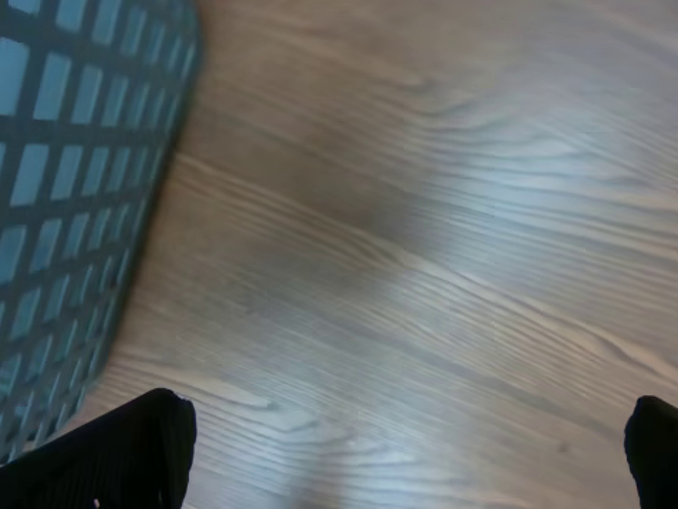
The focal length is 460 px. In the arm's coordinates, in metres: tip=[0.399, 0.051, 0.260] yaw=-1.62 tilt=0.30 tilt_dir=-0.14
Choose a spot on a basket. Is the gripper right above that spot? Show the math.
Basket: pixel (34, 182)
Going straight down, the gripper lands at: (396, 245)
Gap right in the image: about -0.152 m
Gap up in the image: about 0.047 m
Image right, in the arm's axes = (cos(yaw), sin(yaw)) = (cos(-1.62), sin(-1.62)) = (-0.049, -0.999)
Image up, in the arm's axes = (-sin(yaw), cos(yaw)) = (0.999, -0.049)
Move = gap right * image right + gap up * image up = -0.152 * (-0.049, -0.999) + 0.047 * (0.999, -0.049) = (0.054, 0.150) m
Goal = tip + move = (0.399, 0.051) + (0.054, 0.150) = (0.453, 0.201) m
Distance to move = sqrt(0.054^2 + 0.150^2) = 0.159 m
Lined up (within 0.02 m)? 0.159 >= 0.02, so no
